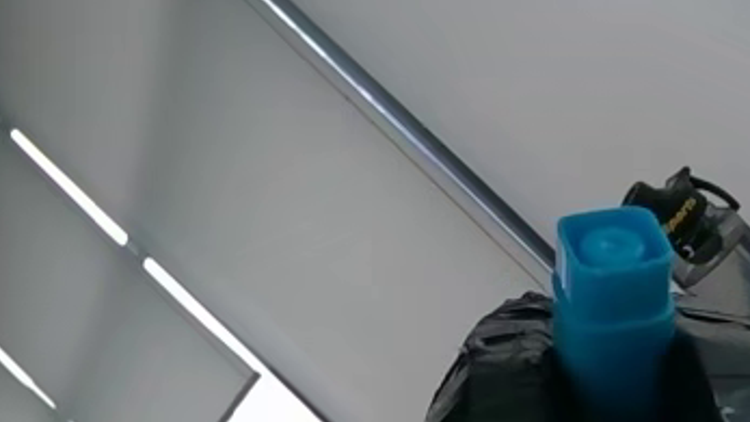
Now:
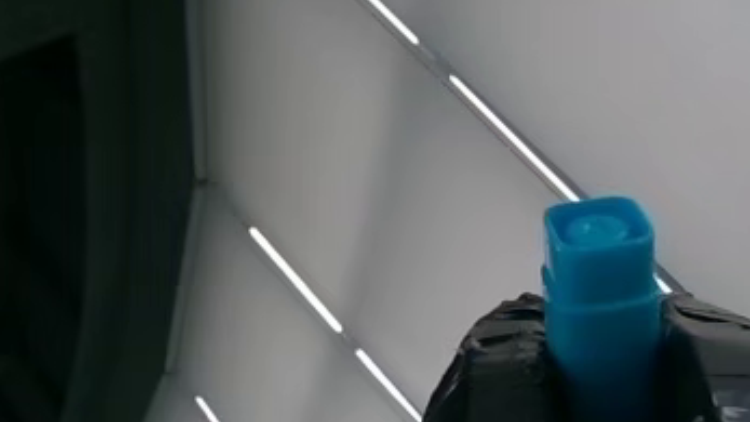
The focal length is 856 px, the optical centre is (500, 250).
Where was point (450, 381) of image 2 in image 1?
on the gripper
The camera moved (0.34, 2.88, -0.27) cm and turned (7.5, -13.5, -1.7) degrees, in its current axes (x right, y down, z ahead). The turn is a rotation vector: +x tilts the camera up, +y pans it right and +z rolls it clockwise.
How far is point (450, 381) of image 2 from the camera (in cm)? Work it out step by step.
Same point in image 1: it moves with the camera, so can't triangulate
Estimated depth ≈ 8.2 cm
